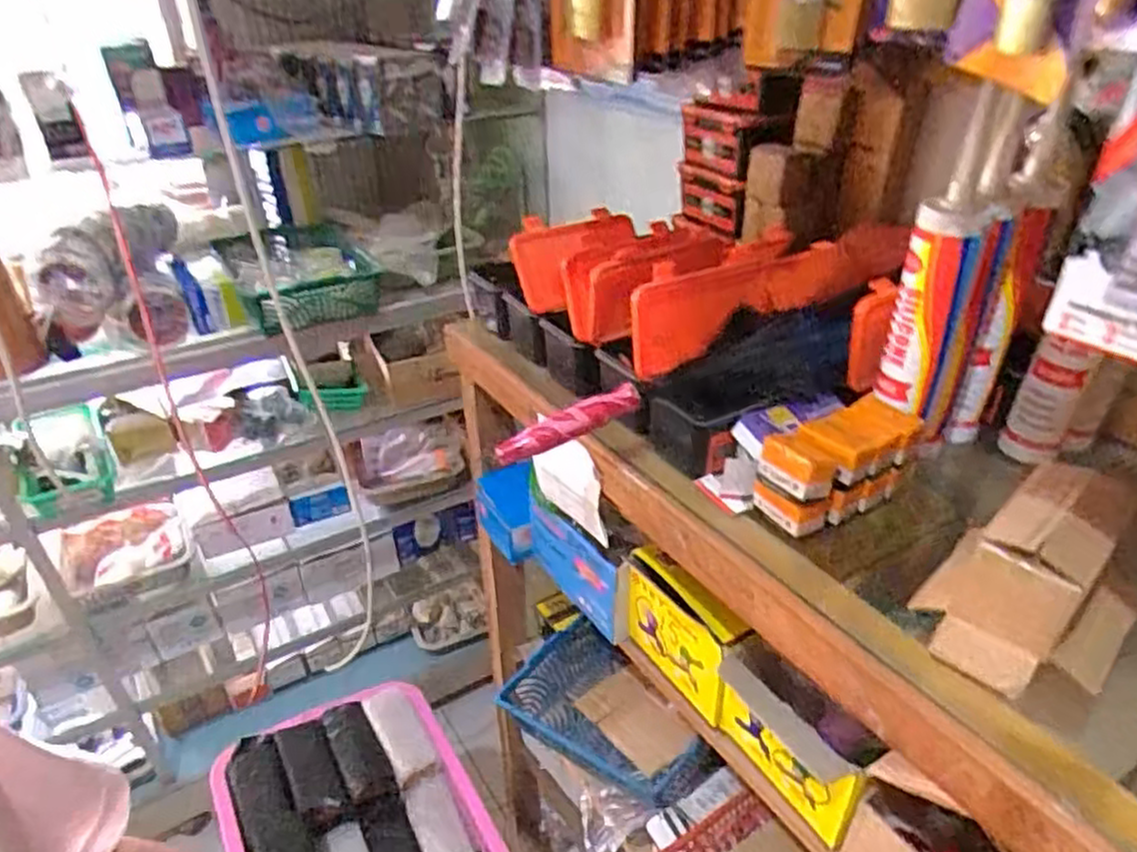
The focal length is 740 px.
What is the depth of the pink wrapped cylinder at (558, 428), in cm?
58.5
